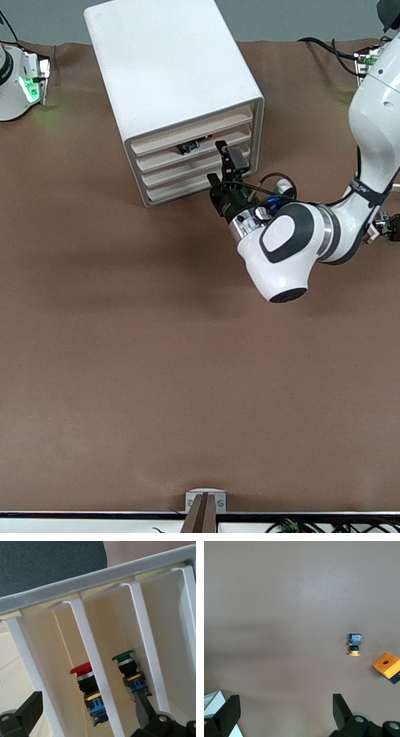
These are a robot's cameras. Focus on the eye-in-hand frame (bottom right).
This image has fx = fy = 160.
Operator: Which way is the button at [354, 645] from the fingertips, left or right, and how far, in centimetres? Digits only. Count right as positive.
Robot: +21.5
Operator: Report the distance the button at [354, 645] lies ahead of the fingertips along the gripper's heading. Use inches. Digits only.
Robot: 15.3
